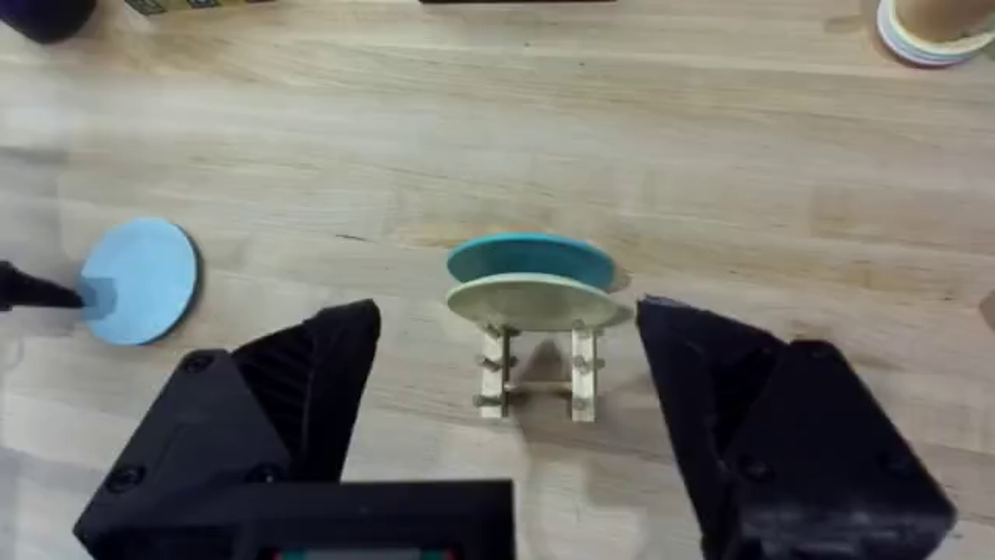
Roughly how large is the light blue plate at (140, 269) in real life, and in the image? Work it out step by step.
Actual size ≈ 11.6 cm
Opposite edges: (138, 220), (138, 344)
Size in the image = 344 − 220 = 124 px
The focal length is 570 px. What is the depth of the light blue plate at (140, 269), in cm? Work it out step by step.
Distance from the camera = focal length × actual size / size in the image = 570 × 11.6 / 124 = 53.3 cm
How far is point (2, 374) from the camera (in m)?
0.517
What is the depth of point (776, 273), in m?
0.423
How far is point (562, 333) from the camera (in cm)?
44.0
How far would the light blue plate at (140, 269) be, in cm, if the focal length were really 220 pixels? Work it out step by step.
Distance from the camera = focal length × actual size / size in the image = 220 × 11.6 / 124 = 20.6 cm
